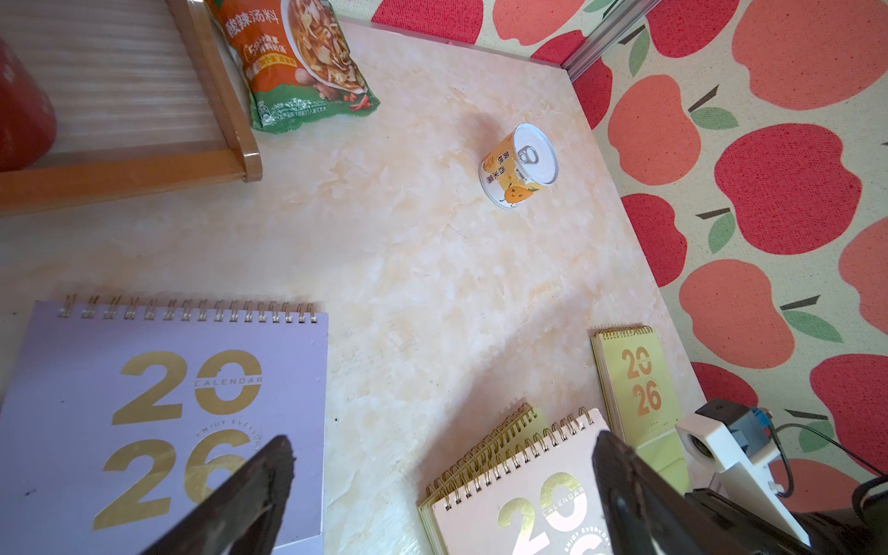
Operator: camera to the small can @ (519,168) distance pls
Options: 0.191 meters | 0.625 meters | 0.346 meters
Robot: 0.346 meters
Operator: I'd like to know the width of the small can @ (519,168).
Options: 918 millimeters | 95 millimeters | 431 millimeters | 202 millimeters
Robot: 95 millimeters
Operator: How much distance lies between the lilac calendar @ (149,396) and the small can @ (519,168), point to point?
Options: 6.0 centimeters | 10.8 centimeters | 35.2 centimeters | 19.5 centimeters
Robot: 35.2 centimeters
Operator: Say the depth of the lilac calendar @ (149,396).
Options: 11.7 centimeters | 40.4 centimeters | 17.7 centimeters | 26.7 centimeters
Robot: 17.7 centimeters
